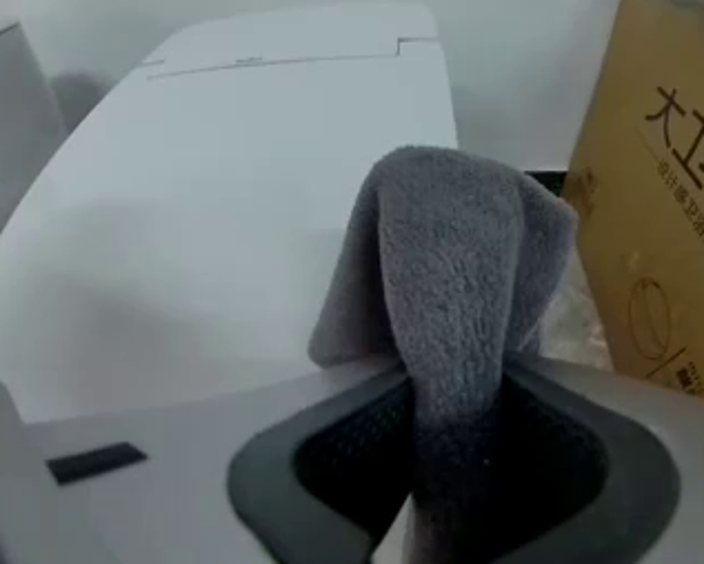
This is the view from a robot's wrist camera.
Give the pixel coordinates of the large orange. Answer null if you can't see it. null
Under 40 centimetres from the camera, the spot at <274, 296>? Write 1 for yes and 0 for no. 1
Point to the toilet lid. Answer null if you can't see it. <205, 212>
What depth does the camera see the bunched grey cloth at <454, 249> at? Answer in a sentence. Answer null if you can't see it. Its depth is about 9.2 centimetres.
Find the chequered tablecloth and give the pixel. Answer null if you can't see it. null
